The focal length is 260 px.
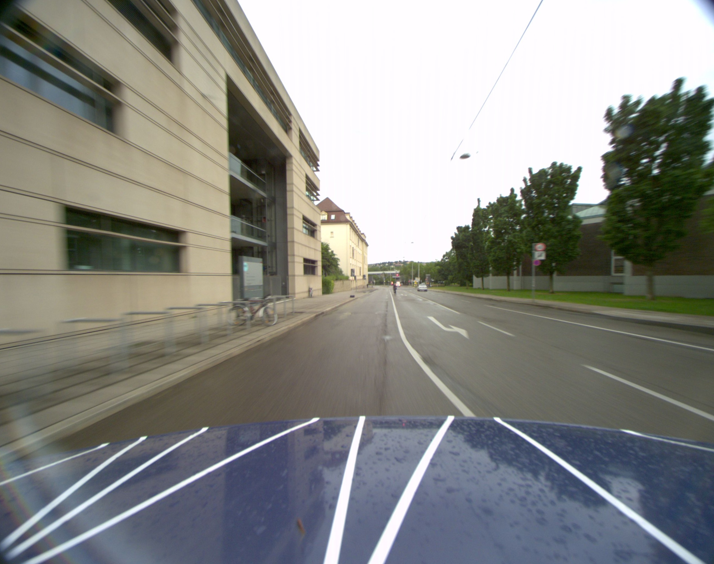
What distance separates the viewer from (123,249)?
9197 mm

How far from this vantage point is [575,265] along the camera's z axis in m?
31.2

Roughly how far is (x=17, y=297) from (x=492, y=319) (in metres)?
15.0

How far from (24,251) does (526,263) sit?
1961 inches

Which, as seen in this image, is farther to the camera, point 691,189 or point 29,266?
point 691,189

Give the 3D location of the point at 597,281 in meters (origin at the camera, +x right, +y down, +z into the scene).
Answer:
(27.82, -0.06, 29.62)

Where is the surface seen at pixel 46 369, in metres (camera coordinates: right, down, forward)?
(-5.80, 1.64, 5.03)

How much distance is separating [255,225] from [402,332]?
21.8m

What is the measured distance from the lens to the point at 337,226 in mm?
66315

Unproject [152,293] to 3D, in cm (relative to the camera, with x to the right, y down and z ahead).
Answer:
(-717, 42, 938)

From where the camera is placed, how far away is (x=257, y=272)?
57.1 ft

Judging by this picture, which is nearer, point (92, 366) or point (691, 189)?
point (92, 366)

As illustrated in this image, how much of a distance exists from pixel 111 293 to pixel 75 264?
3.00 m

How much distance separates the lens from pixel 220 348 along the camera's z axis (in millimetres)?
6564

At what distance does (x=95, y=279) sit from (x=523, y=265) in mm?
48675

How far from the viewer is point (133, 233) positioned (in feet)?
30.2

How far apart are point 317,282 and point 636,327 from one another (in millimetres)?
25621

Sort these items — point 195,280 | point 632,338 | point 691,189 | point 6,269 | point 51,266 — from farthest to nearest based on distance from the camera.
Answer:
1. point 691,189
2. point 195,280
3. point 632,338
4. point 51,266
5. point 6,269

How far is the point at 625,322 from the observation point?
1104 centimetres

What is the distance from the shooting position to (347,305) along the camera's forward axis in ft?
63.6

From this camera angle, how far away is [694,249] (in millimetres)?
19882

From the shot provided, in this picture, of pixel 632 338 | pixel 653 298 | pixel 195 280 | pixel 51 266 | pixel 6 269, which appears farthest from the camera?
pixel 653 298

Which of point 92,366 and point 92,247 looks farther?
point 92,247
